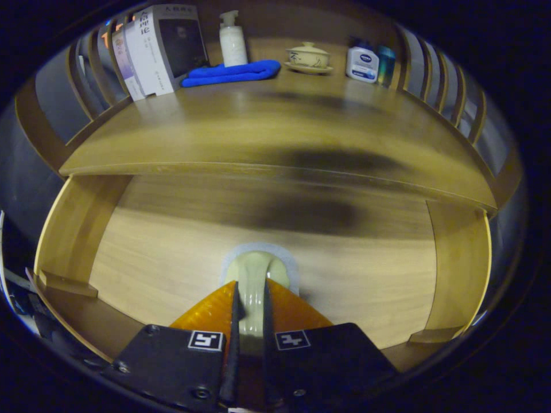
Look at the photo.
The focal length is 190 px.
What's the distance to the point at (190,199) from the camera position? No need to be exact.
=> Roughly 0.23 meters.
How far from the camera would you say the point at (115,306) is? No need to be exact.
=> Roughly 0.14 meters.
What is the direct line distance between the point at (162,275) and the point at (214,211)? No need to be exact.
=> Roughly 0.11 meters.
Tell me if the point at (361,111) is beyond 0.1 meters from the camera.
=> Yes.
Between the point at (178,121) and the point at (214,211), how much farther out is the latter? No need to be exact.
=> Roughly 0.08 meters.
Give me the range from the camera to the point at (100,257). No need to be exact.
=> Roughly 0.18 meters.
how far is the point at (100,257) from the point at (115,306) in real life
No need to be exact.
=> Roughly 0.09 meters.
